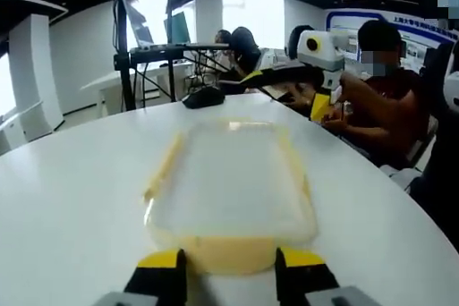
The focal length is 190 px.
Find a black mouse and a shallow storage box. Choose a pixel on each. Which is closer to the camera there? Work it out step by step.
Black mouse: at (203, 97), depth ≈ 38.8 cm
Shallow storage box: at (228, 186), depth ≈ 18.4 cm
Depths: 18.4 < 38.8
Closer: shallow storage box
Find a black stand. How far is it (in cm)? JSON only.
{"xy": [165, 47], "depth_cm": 39.9}
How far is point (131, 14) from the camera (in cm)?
37.2
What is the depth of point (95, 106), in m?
3.583
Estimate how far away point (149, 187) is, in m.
0.173
